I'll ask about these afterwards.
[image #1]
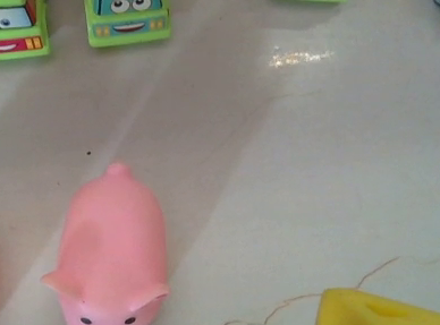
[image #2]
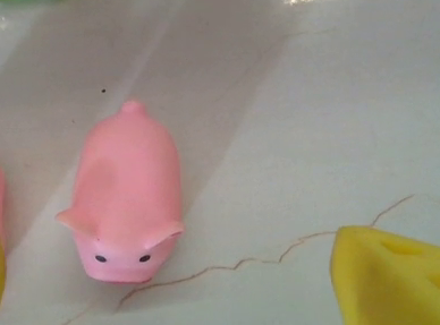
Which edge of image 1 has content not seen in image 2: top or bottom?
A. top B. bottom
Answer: A
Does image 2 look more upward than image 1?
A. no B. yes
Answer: A
